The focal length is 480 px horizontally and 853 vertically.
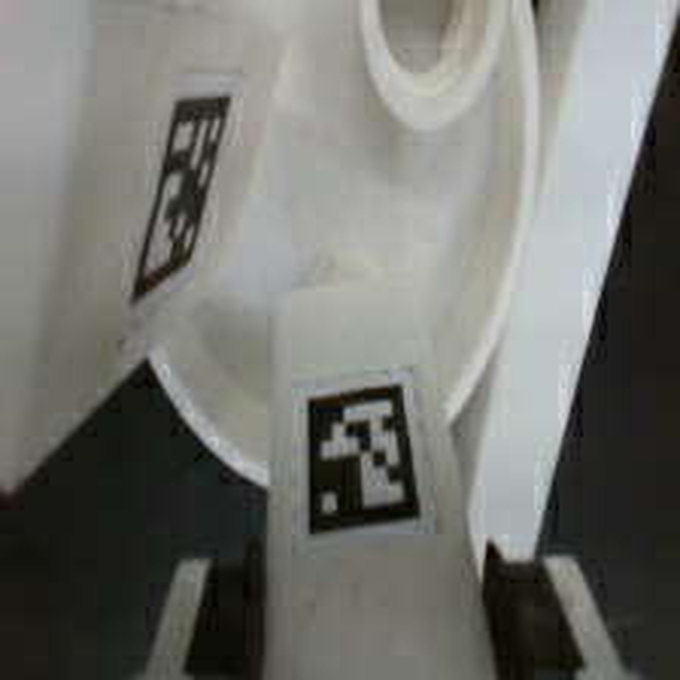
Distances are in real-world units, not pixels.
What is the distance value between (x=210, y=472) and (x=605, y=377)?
0.427 feet

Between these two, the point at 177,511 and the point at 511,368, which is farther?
the point at 177,511

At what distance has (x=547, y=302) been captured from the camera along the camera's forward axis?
0.388 ft

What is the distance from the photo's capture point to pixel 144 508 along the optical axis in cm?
16.6

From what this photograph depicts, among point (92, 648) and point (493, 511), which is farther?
point (92, 648)

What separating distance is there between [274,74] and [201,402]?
5.2cm

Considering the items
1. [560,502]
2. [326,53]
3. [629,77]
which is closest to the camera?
[629,77]

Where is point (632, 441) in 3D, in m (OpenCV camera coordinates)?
(0.095, 0.020, 0.158)

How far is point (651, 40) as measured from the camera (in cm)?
10.6

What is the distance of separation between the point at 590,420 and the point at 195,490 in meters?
0.13

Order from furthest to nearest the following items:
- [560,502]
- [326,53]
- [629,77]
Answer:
[560,502] > [326,53] > [629,77]

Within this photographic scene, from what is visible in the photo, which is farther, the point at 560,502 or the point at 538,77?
the point at 560,502

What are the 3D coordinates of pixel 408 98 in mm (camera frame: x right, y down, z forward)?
(15, -31, 112)

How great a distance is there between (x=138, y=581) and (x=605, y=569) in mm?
166

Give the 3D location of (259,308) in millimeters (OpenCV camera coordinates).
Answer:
(-25, -4, 142)

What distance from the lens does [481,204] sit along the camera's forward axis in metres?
0.13

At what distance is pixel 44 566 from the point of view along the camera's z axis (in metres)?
0.17

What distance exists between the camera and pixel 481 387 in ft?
0.42

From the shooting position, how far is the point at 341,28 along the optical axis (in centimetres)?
12.6

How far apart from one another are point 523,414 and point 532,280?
20 millimetres

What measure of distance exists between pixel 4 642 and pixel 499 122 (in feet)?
0.66

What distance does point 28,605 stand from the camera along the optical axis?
0.17 m

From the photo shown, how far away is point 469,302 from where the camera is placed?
130 mm
